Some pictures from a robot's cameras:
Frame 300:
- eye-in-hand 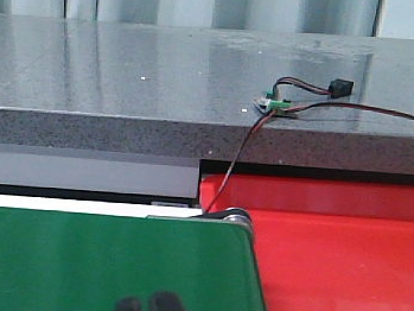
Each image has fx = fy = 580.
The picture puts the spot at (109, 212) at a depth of 23.0 inches.
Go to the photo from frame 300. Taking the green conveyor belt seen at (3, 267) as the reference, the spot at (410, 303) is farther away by 5.3 inches.
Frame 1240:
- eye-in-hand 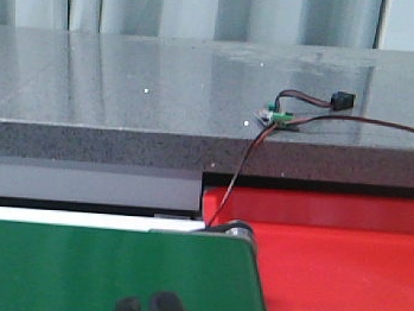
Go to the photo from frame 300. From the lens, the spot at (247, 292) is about 13.8 inches away.
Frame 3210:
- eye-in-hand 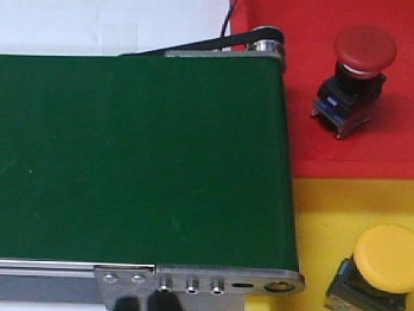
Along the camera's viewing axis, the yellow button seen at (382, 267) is 12.2 inches out.
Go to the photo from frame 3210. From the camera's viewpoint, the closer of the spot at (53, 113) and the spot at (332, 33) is the spot at (53, 113).
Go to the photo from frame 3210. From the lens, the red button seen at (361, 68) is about 15.1 inches away.
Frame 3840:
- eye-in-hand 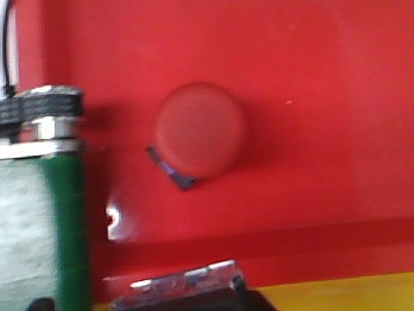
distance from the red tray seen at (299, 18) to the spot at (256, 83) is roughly 1.6 inches
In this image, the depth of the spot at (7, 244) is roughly 9.0 inches.
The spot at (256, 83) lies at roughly 12.4 inches from the camera.
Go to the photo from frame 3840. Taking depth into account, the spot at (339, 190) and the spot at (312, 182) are 0.6 inches apart.
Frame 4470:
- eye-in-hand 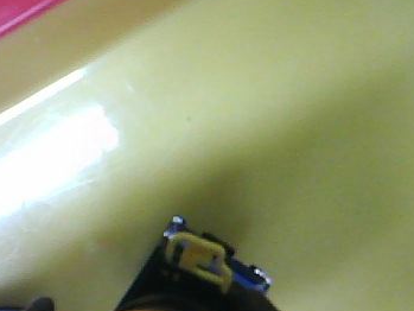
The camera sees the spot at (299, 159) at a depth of 6.8 inches.
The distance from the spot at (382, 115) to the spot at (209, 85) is 1.9 inches.
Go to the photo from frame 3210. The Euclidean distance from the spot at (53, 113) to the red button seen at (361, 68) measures 7.7 inches.
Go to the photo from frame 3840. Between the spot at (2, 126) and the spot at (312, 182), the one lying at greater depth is the spot at (312, 182).
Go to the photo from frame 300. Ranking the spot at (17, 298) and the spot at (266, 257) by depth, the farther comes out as the spot at (266, 257).
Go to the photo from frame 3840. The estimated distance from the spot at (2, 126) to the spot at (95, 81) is 3.1 inches.
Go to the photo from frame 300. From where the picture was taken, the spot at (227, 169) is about 23.9 inches away.
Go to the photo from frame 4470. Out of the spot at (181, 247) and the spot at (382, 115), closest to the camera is the spot at (181, 247).
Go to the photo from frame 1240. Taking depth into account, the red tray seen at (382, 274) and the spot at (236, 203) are 6.0 inches apart.
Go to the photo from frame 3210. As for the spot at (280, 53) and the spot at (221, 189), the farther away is the spot at (280, 53).
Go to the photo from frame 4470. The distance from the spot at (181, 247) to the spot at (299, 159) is 2.4 inches.
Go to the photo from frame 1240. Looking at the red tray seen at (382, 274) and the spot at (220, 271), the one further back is the red tray seen at (382, 274).
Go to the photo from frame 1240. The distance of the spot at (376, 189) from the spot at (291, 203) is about 3.5 inches.
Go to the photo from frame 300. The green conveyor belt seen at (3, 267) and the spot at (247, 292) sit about 5.9 inches from each other.
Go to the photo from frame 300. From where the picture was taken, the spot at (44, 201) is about 23.4 inches away.
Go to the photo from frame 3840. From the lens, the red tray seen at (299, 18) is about 12.7 inches away.
